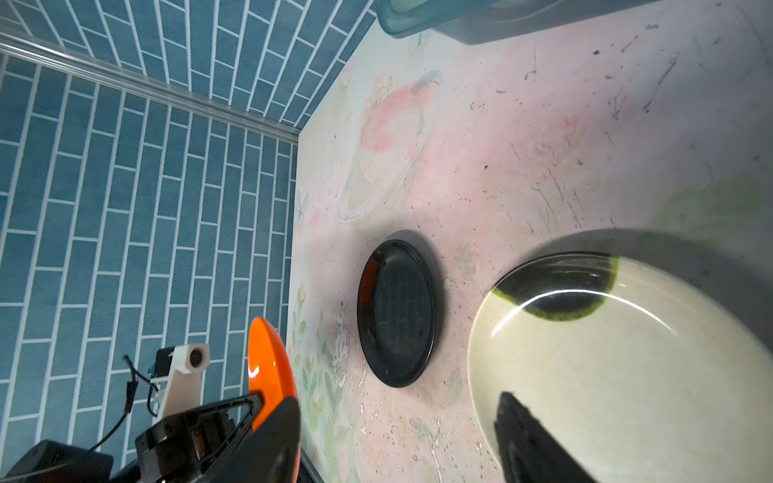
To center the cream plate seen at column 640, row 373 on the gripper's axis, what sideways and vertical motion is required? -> Right by 0.132m; down by 0.030m.
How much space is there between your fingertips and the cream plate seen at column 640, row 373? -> Approx. 0.141m.
